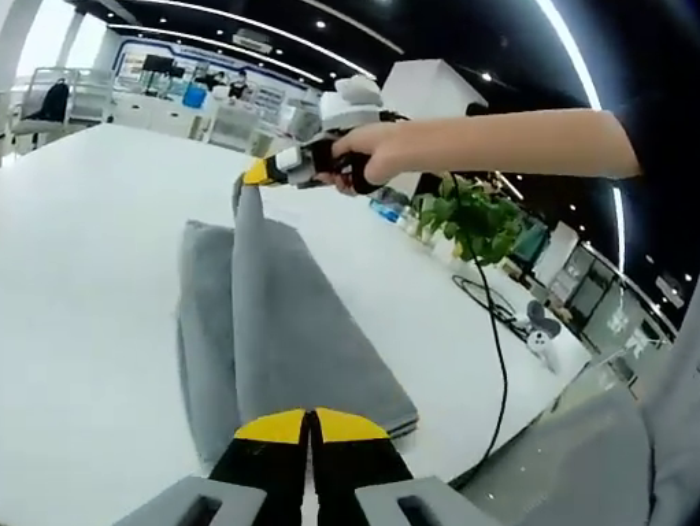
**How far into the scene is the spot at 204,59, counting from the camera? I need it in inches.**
175.7in.

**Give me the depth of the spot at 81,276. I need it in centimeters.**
18.6cm.

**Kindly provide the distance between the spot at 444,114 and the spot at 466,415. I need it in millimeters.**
3905mm.

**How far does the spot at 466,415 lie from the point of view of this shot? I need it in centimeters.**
29.3cm.

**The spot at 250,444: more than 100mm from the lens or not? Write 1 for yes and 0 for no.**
0

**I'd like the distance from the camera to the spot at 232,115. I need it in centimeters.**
236.7cm.

